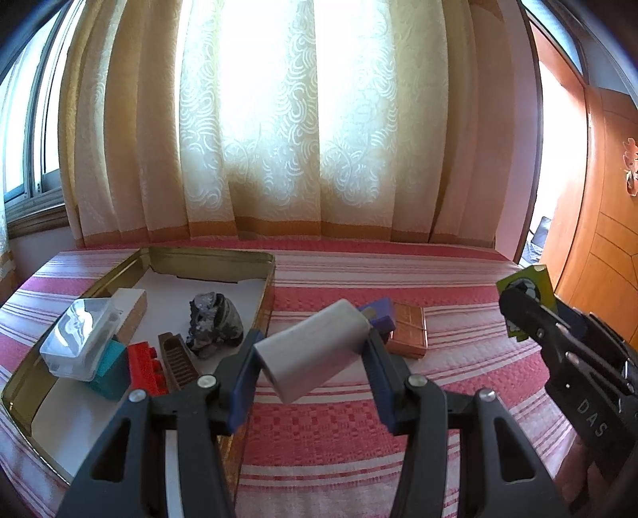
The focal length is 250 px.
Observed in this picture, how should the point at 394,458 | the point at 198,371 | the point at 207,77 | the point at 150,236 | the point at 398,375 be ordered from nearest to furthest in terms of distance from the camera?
the point at 398,375 → the point at 394,458 → the point at 198,371 → the point at 207,77 → the point at 150,236

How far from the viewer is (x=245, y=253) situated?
0.28 m

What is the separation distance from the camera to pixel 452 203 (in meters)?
0.47

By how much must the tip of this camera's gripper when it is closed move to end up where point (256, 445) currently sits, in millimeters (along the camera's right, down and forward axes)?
(-37, 82, 0)

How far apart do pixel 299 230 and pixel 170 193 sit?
0.25m

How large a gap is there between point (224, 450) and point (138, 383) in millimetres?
78

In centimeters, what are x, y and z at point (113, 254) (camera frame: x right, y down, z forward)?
(-38.0, -3.4, 35.1)

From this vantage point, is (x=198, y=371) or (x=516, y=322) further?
(x=198, y=371)

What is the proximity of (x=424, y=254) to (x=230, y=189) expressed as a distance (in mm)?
398

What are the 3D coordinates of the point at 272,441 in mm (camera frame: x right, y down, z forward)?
(-27, 115, 135)

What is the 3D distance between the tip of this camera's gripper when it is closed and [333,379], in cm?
8.4

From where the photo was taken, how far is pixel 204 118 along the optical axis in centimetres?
30.2

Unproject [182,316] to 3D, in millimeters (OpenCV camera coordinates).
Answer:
(-140, 47, 232)

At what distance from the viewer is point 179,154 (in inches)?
13.29

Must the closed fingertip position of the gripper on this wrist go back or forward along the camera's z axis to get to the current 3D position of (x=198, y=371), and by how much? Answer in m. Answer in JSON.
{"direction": "forward", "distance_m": 0.034}

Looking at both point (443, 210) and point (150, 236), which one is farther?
point (443, 210)

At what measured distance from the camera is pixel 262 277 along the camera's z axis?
29.5 centimetres

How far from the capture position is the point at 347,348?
97 millimetres

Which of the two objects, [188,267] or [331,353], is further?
[188,267]

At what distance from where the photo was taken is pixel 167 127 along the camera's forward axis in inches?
11.81

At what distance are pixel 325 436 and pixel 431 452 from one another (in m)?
0.12

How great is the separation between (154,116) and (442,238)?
25.47 inches

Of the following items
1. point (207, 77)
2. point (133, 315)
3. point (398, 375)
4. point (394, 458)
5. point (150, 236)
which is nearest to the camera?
point (398, 375)

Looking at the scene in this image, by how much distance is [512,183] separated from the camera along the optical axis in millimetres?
521

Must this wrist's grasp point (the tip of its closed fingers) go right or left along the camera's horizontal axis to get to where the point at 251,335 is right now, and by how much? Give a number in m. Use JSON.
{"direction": "left", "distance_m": 0.027}

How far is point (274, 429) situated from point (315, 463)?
1.51 inches

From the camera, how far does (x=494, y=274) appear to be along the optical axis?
0.41m
